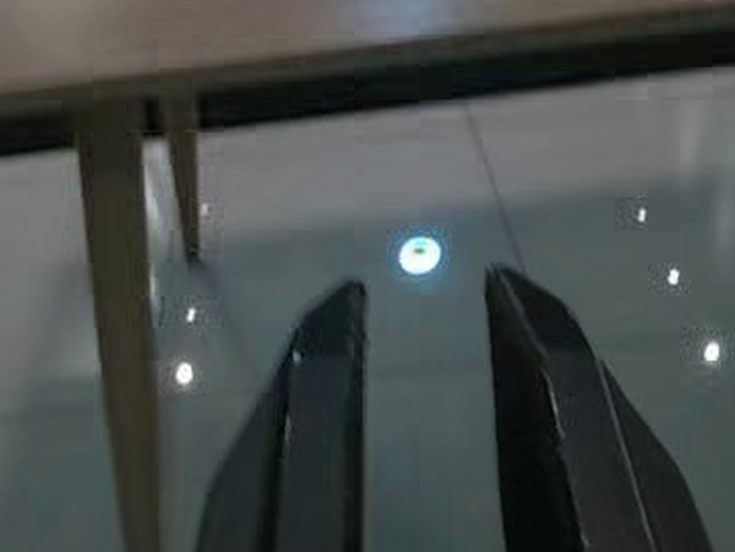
Question: Compute the depth of point (259, 17) in camera coordinates.
Answer: 44.7 cm.

Question: How much distance lies between point (326, 408) and point (426, 17), point to point?
Answer: 38.3 cm.

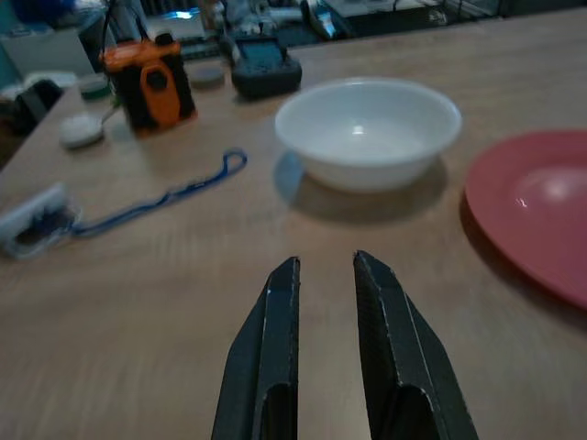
Question: Compute the depth of the bowl at pixel (369, 130) in camera coordinates.
Answer: 38.4 cm.

Question: How much distance lies between the plate at pixel (537, 206) and the bowl at pixel (369, 130), point to point?
Answer: 16.8 cm.

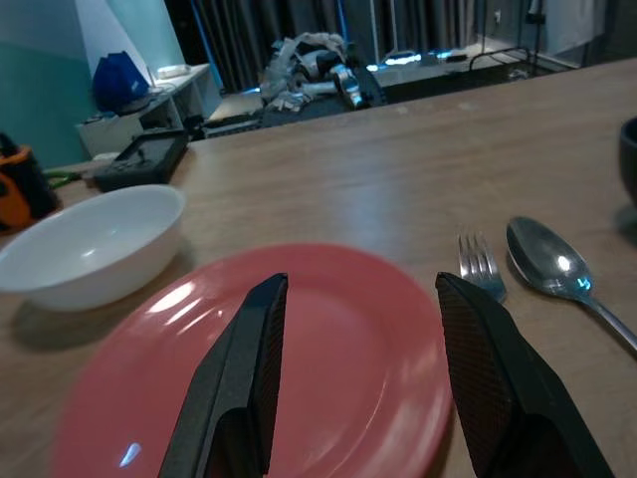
Question: Compute the depth of point (266, 323) in camera coordinates.
Answer: 8.2 cm.

Question: How much distance lies between the fork at pixel (480, 266) and point (266, 323), point to point?
Answer: 21.2 cm.

